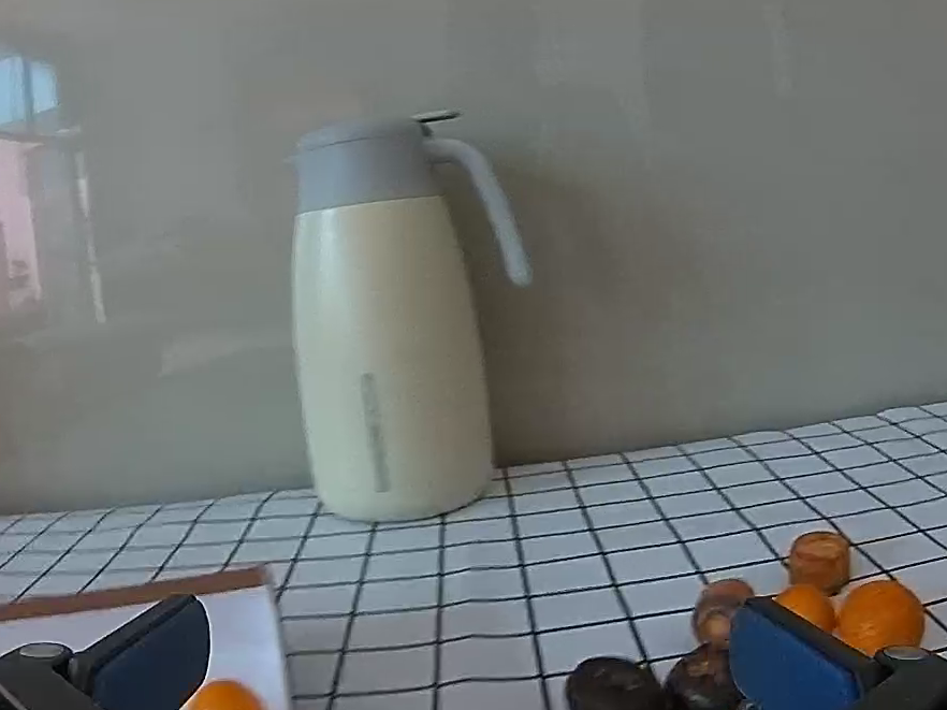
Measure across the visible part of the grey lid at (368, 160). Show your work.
Real size ≈ 8.8 cm
Edge pixels: (298, 170), (426, 153)
Size in pixels = √((426 − 298)² + (170 − 153)²) = 129 px
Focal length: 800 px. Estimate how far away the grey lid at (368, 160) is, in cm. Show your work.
Distance from the camera = focal length × real size / size in pixels = 800 × 8.8 / 129 = 54.6 cm
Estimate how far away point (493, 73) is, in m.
0.59
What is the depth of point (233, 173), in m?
0.61
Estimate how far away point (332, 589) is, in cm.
45.4
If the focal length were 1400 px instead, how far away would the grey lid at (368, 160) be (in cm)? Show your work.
Distance from the camera = focal length × real size / size in pixels = 1400 × 8.8 / 129 = 95.5 cm
